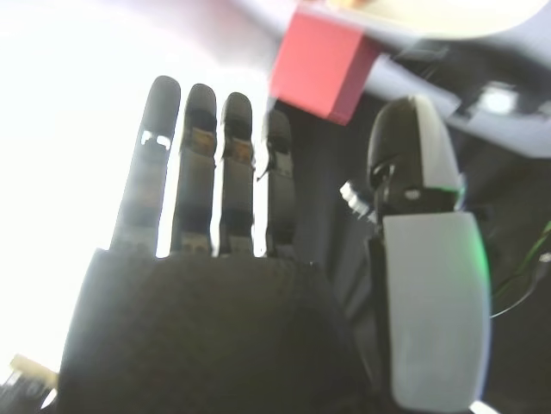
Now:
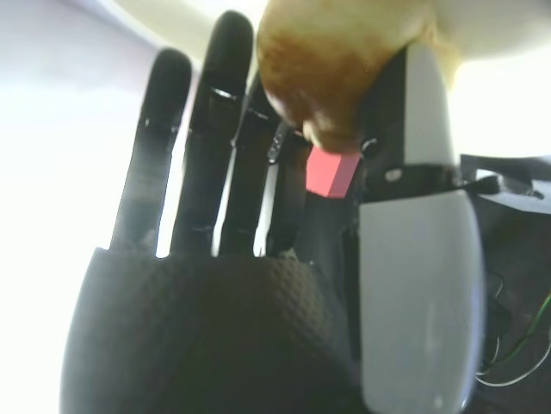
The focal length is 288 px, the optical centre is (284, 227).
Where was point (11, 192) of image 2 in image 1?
[5, 106]
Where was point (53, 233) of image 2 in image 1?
[51, 152]
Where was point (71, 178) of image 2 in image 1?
[66, 95]
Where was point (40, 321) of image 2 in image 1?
[44, 238]
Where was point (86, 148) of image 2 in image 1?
[79, 64]
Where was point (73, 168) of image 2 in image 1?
[67, 85]
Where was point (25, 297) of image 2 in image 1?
[28, 213]
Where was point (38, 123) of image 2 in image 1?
[27, 32]
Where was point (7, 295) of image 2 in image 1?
[10, 211]
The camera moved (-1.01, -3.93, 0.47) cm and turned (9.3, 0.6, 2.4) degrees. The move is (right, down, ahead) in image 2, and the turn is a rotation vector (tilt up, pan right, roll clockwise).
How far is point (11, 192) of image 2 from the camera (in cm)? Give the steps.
Match in image 1: (5, 106)
Lens distortion: too large to triangulate
Estimated depth: about 39.2 cm
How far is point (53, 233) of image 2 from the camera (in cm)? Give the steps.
Match in image 1: (51, 152)
Lens distortion: too large to triangulate
Estimated depth: about 42.9 cm
